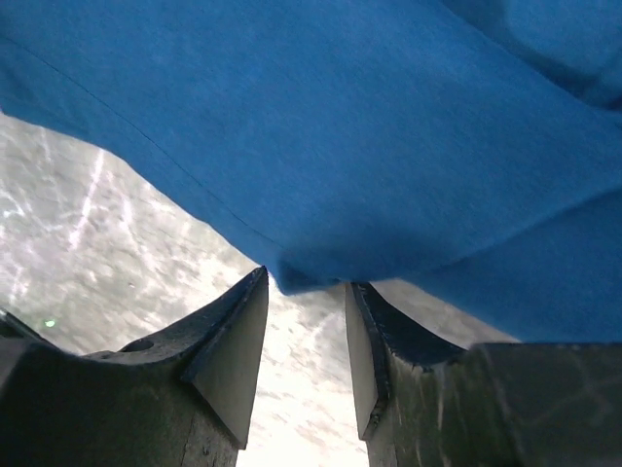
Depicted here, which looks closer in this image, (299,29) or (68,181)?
(299,29)

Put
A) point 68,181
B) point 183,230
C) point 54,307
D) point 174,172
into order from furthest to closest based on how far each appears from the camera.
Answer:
point 54,307 > point 68,181 > point 183,230 > point 174,172

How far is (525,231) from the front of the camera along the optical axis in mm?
96

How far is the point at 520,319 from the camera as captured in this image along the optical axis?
0.348 ft

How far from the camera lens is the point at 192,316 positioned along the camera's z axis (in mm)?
99

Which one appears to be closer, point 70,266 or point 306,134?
point 306,134

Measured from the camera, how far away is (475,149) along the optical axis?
0.091 meters

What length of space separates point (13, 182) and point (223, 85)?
0.193m

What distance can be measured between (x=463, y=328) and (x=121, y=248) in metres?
0.178

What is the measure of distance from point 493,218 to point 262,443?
19.8cm

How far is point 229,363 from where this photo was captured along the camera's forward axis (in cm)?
9.1

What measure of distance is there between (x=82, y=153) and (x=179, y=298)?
0.089 m

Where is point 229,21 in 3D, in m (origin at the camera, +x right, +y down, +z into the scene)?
(-0.024, -0.061, 0.110)

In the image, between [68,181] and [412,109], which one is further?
[68,181]

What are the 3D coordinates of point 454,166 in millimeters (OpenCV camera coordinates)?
(36, -17, 94)

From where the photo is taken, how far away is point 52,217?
0.757 ft

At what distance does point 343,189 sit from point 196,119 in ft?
0.188

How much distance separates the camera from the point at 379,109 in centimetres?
9.8

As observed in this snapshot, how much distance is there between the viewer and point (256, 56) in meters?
0.110

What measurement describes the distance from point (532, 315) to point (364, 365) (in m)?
0.052

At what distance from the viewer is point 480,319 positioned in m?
0.115

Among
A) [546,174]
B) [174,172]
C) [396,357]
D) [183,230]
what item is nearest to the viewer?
[396,357]

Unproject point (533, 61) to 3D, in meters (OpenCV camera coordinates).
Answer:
(0.054, -0.042, 0.091)
